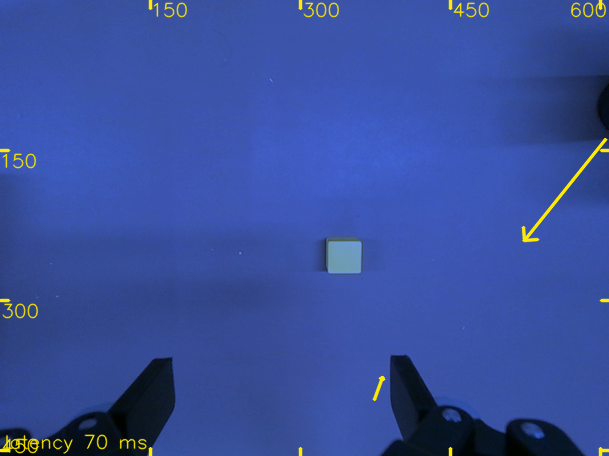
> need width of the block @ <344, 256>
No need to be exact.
5 centimeters
